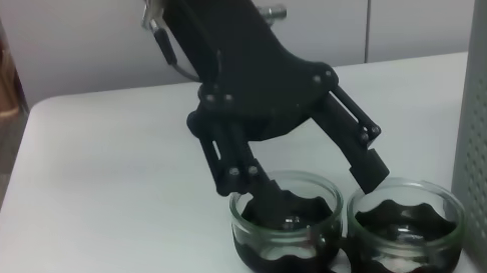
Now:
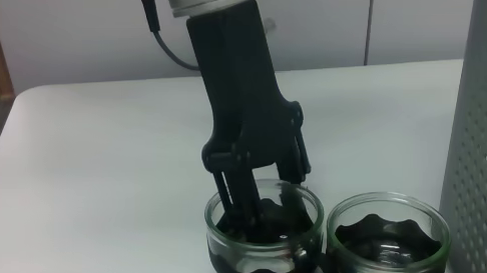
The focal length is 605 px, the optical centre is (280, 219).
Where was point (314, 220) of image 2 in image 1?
[333, 208]
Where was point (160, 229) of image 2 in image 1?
[184, 226]
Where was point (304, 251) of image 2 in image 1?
[323, 239]
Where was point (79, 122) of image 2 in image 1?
[95, 130]
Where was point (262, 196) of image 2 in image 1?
[282, 187]
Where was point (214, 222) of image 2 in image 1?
[239, 212]
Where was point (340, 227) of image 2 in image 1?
[358, 213]
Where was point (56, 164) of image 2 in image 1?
[77, 170]
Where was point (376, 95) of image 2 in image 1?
[379, 90]
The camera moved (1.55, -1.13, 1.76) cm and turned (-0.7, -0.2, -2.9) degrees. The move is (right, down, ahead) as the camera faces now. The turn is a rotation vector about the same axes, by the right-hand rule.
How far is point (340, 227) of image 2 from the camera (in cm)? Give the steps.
Same point in image 1: (358, 213)
Lens distortion: small
Corrected for the turn = (358, 213) rotated by (0.7, 0.2, 2.9) degrees = (361, 210)
Shift in x = 361 - 340 = 21 px
Pixels from centre = 361 - 280 = 81 px
Depth = (focal length * move right - pixels from centre * move ahead) / shift = (605 * 1.55 - 81 * 1.76) / 21 = (937.75 - 142.56) / 21 = 795.19 / 21 = 37.9 cm
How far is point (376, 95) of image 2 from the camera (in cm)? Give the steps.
Same point in image 1: (379, 90)
Lens distortion: small
Corrected for the turn = (379, 90) rotated by (0.7, 0.2, 2.9) degrees = (388, 87)
Shift in x = 388 - 376 = 12 px
Pixels from centre = 388 - 280 = 108 px
Depth = (focal length * move right - pixels from centre * move ahead) / shift = (605 * 1.55 - 108 * 1.76) / 12 = (937.75 - 190.08) / 12 = 747.67 / 12 = 62.3 cm
